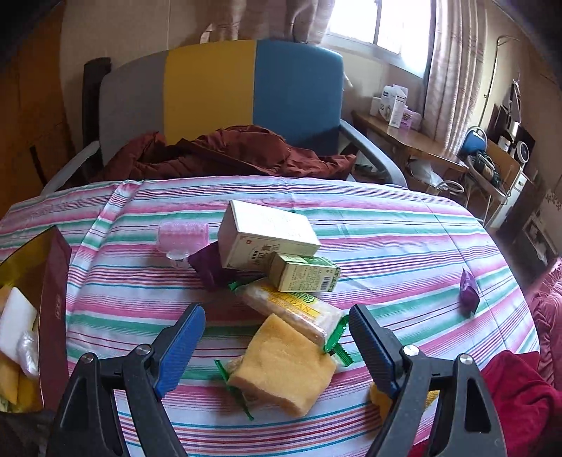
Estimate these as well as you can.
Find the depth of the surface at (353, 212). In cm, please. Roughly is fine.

35

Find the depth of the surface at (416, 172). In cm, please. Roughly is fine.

81

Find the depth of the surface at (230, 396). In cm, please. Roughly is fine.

15

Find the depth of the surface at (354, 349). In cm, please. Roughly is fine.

19

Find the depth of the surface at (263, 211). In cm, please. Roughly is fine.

22

